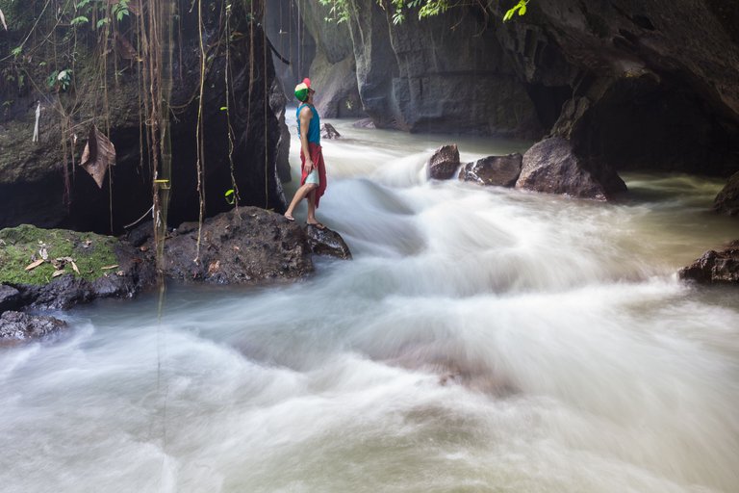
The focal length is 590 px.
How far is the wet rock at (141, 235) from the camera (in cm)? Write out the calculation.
Edge pixels: (126, 241), (153, 224)
Actual size ≈ 30.6 cm
Apparent size = √((153 - 126)² + (241 - 224)²) = 32 px
Depth = focal length × actual size / apparent size = 590 × 30.6 / 32 = 564.2 cm
